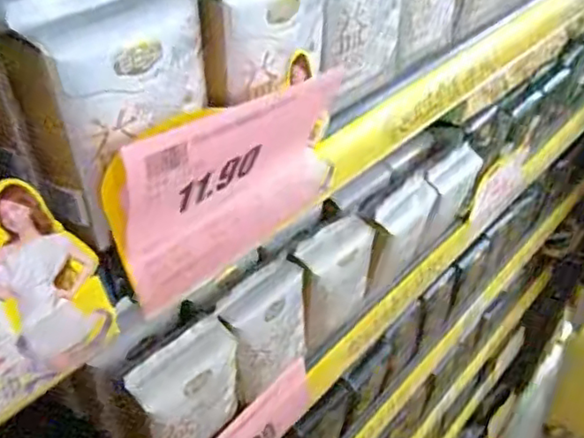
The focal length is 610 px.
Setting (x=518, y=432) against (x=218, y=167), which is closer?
(x=218, y=167)

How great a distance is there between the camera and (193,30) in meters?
0.32

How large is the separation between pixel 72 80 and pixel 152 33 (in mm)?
50

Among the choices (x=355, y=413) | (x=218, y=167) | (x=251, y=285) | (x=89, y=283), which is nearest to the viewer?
(x=89, y=283)

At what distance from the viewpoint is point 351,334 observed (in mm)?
624

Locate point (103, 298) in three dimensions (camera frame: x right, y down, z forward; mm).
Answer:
(-97, 41, 308)

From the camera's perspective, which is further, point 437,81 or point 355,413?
point 355,413

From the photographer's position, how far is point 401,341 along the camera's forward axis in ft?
2.60

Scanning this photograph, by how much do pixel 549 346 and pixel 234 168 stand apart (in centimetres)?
153.6

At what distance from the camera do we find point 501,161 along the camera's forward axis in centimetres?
76.5

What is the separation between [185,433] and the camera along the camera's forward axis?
448 mm

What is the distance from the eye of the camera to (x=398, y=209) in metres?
0.59

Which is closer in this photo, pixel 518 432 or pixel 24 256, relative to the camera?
pixel 24 256

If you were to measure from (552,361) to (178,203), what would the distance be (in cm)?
159.0

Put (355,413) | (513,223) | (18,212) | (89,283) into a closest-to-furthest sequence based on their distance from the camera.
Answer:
(18,212), (89,283), (355,413), (513,223)

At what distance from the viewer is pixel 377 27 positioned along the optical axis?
0.44 metres

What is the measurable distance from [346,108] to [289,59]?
0.297ft

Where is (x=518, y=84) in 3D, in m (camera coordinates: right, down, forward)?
(0.271, -0.158, 0.762)

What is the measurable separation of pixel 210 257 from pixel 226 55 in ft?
0.38

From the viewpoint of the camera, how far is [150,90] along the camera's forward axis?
304 mm

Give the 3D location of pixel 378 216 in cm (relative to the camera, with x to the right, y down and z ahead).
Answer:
(8.2, 0.0, 58.0)

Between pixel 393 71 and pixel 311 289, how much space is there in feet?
0.63

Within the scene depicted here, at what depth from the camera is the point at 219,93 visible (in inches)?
13.62
